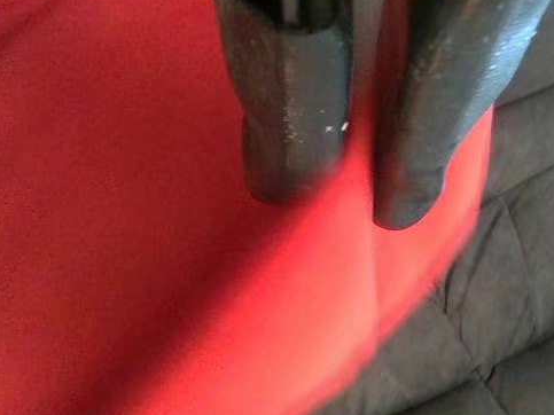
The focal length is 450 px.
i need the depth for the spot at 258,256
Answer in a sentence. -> Seen from the camera, the spot at 258,256 lies at a depth of 82 mm.
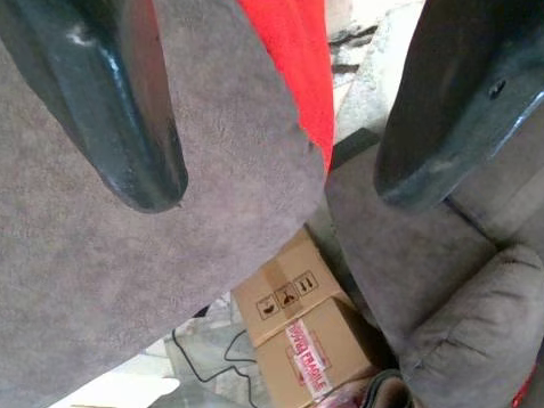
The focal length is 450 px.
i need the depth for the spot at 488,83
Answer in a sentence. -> Seen from the camera, the spot at 488,83 lies at a depth of 63 mm.
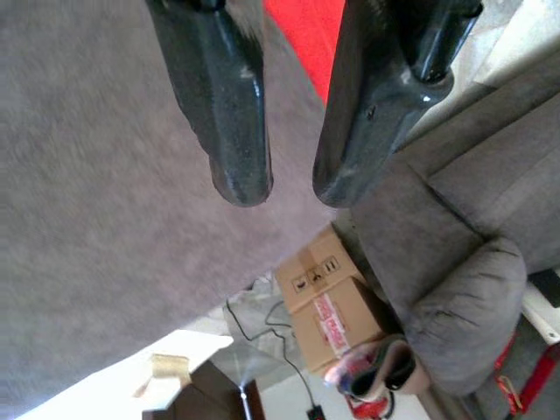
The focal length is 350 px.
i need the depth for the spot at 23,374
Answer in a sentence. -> Seen from the camera, the spot at 23,374 lies at a depth of 309 mm.
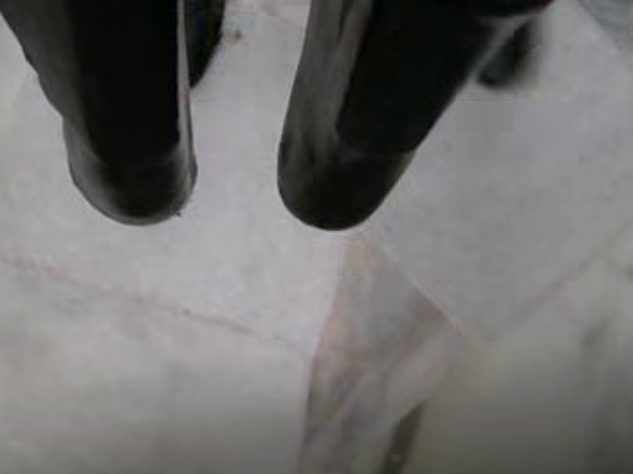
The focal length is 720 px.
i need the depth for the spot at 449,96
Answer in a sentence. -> Seen from the camera, the spot at 449,96 lies at a depth of 69 mm.
